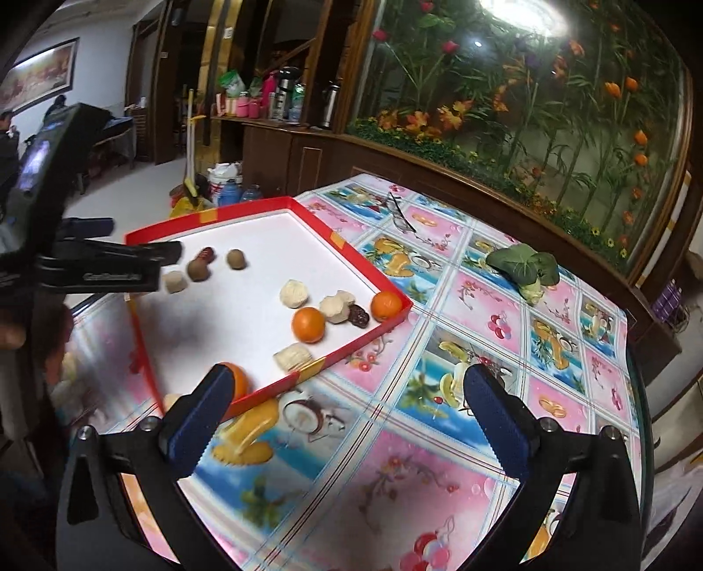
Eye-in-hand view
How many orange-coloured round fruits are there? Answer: Three
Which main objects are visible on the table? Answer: Tray, oranges, brown and pale pieces, leafy vegetable, eyeglasses
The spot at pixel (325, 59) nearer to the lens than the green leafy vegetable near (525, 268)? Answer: No.
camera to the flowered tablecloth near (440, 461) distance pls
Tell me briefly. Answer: From the lens, the flowered tablecloth near (440, 461) is about 0.176 meters away.
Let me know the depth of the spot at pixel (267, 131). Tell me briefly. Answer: Looking through the camera, the spot at pixel (267, 131) is about 1.261 meters away.
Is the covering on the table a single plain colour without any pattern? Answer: No, the covering has a colourful printed pattern.
